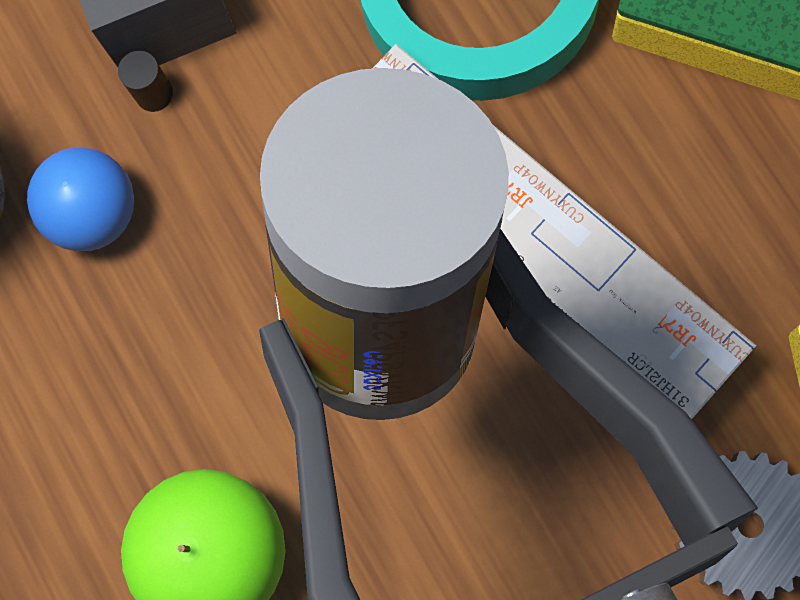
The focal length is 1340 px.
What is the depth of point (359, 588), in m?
0.533
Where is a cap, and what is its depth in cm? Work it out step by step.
Location: (145, 81)
Edges: (129, 92), (161, 70)
Apparent span = sqrt((161 - 129)^2 + (92 - 70)^2) = 39 px
Actual span: about 1.6 cm
Distance = focal length * actual span / apparent span = 1340 * 1.6 / 39 = 55.0 cm
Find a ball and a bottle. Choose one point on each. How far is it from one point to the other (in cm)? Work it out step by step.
Ball: at (80, 199), depth: about 53.1 cm
Bottle: at (383, 235), depth: about 31.3 cm
Offset across the image: about 12.5 cm
Depth offset = 53.1 - 31.3 = 21.8 cm
Total distance = sqrt(offset across the image^2 + depth offset^2) = sqrt(12.5^2 + 21.8^2) = 25.1 cm
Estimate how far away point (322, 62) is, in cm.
58.1
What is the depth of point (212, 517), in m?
0.488
